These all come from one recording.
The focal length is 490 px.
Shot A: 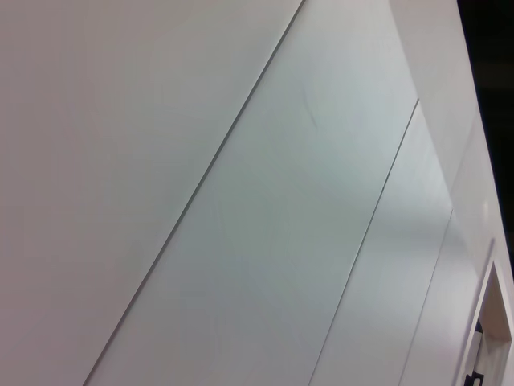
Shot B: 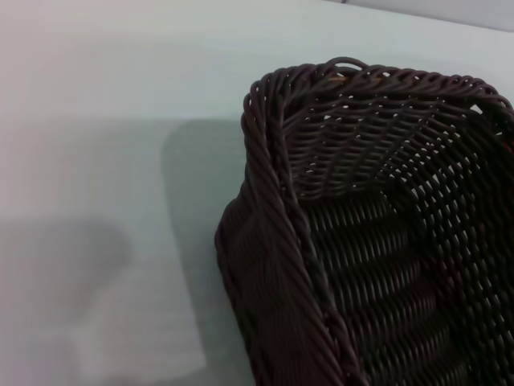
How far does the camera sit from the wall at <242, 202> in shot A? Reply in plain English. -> Somewhere near 55.5 centimeters.
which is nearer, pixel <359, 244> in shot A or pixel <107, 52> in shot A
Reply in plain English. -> Pixel <107, 52> in shot A is the nearer one.
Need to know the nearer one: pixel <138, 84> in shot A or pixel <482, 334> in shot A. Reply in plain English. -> I'd say pixel <138, 84> in shot A.
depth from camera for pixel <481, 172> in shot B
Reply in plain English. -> Close to 30.8 centimeters.
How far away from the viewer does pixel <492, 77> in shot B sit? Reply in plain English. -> 48.8 centimeters from the camera.
